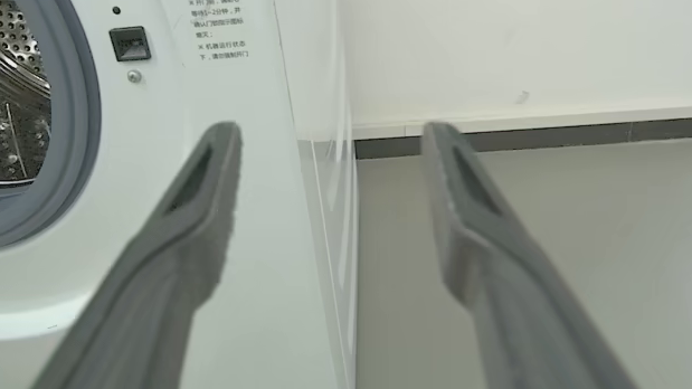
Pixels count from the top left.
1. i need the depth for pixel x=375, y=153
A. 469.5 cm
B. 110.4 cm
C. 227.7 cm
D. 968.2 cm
B
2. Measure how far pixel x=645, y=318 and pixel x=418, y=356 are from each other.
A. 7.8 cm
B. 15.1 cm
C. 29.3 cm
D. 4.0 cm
C
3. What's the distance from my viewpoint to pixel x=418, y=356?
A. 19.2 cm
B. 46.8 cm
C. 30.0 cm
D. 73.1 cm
D
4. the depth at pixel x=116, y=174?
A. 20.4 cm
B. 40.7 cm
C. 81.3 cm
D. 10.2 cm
B
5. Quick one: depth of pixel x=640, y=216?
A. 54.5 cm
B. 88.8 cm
B
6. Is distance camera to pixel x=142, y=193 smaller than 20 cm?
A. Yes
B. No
B
